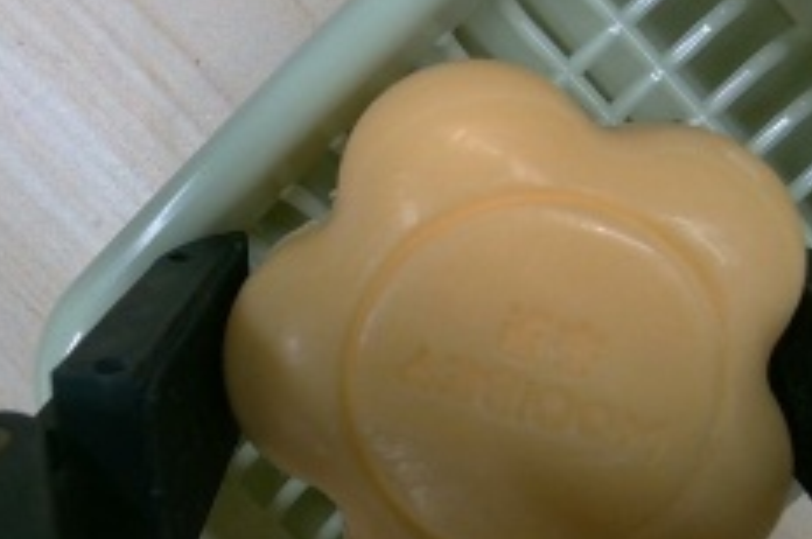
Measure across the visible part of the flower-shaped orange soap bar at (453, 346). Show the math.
Real span: about 5.9 cm
Endpoints: (252, 279), (790, 458)
Apparent span = sqrt((790 - 252)^2 + (458 - 279)^2) = 567 px
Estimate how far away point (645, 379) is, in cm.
7.0
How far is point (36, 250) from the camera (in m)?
0.129
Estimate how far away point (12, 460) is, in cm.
6.3
